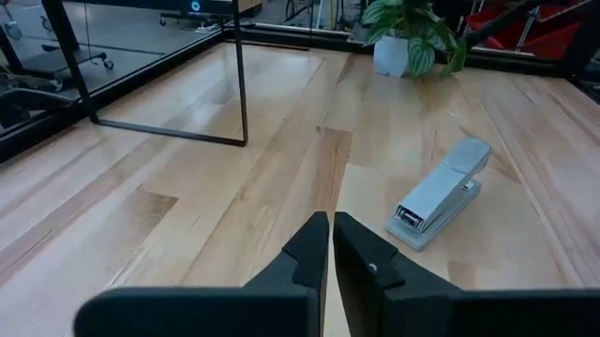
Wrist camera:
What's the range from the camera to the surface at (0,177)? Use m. The surface at (0,177) sits about 0.292 metres away.
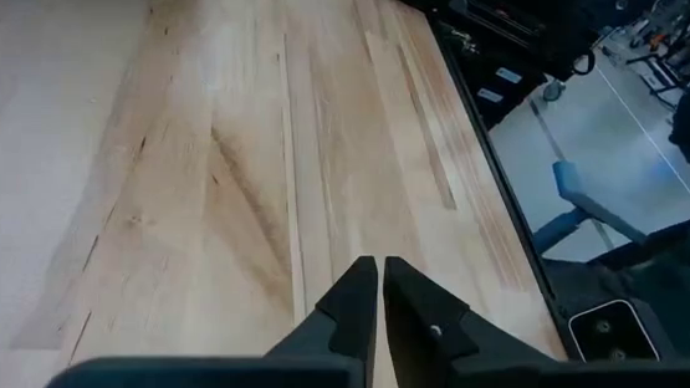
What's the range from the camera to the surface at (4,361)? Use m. The surface at (4,361) sits about 0.136 metres away.
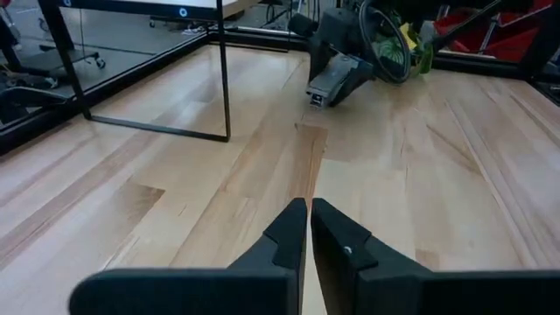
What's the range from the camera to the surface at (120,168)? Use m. The surface at (120,168) sits about 0.301 metres away.
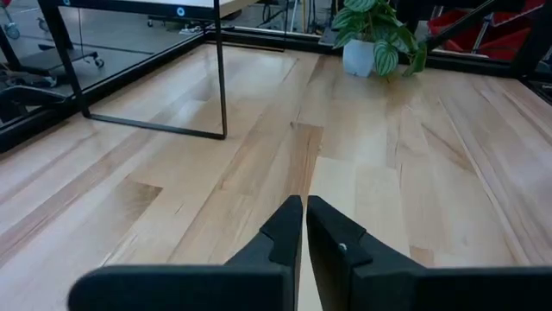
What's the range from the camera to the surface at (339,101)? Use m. The surface at (339,101) sits about 0.454 metres away.
